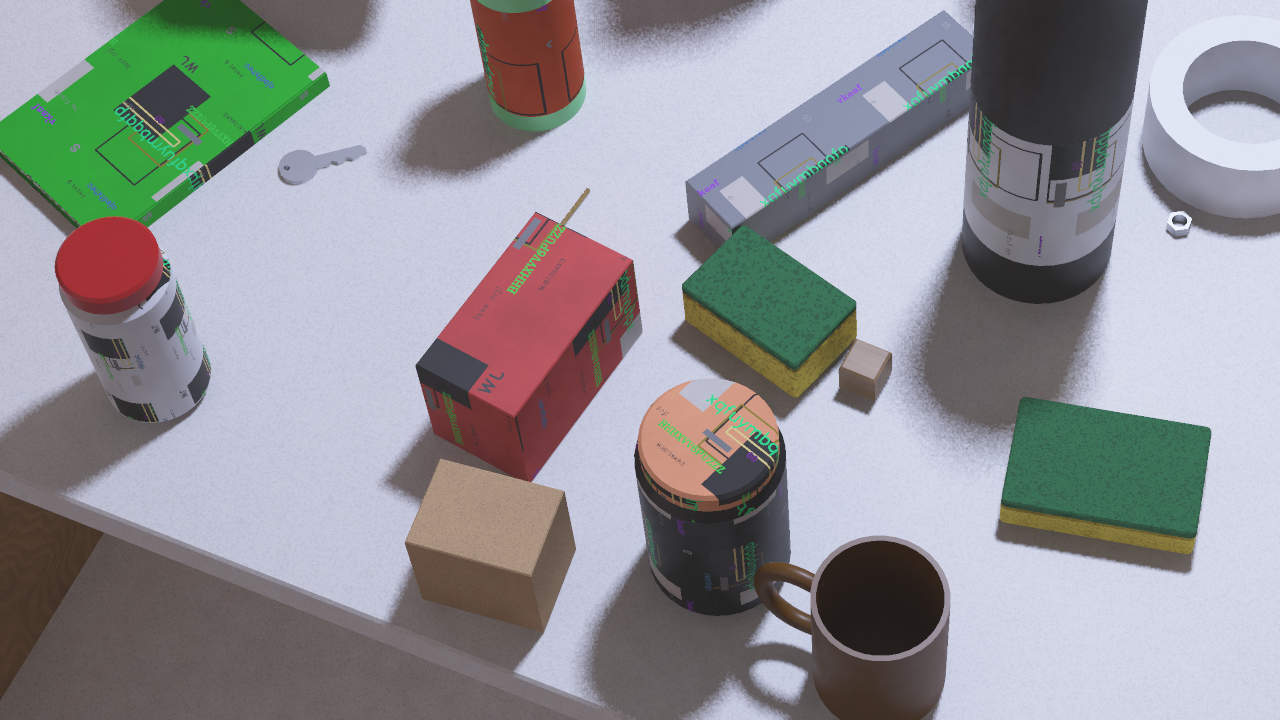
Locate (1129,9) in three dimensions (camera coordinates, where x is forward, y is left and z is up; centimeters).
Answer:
(131.5, -24.8, 17.7)

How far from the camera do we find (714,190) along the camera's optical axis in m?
1.522

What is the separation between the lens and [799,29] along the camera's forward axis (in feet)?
5.351

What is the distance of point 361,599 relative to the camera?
144.2cm

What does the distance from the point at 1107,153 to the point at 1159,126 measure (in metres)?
0.128

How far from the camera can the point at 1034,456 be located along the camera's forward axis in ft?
4.693

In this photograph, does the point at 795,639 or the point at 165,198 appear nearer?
the point at 795,639

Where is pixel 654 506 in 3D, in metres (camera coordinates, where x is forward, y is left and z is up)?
(1.336, -0.007, -0.075)

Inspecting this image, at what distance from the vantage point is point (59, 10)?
1.683 metres

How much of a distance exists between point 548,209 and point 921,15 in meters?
0.270

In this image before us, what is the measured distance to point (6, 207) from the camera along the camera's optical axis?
160.3 centimetres

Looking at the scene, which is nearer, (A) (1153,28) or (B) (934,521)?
(B) (934,521)

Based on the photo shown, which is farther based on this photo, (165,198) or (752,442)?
(165,198)

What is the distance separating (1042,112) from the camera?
135.8cm

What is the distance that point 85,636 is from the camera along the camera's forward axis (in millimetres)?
2264

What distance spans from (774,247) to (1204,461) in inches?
10.72

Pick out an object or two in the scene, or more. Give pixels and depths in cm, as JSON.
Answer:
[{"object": "block", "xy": [865, 370], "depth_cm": 147.0}]

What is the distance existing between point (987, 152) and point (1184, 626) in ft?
0.909
